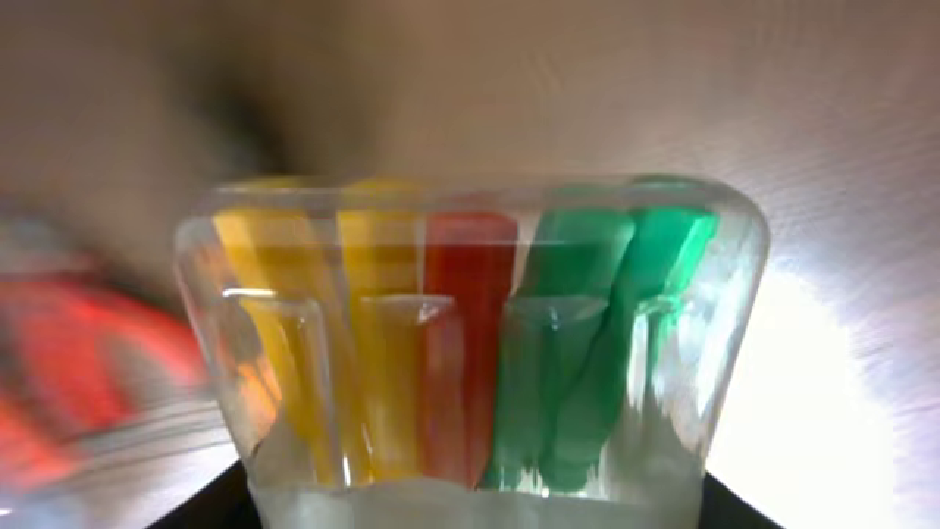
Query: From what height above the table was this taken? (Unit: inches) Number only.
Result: 6.5
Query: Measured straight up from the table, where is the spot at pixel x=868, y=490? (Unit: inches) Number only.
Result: 0.0
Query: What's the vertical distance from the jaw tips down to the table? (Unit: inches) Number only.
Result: 3.6
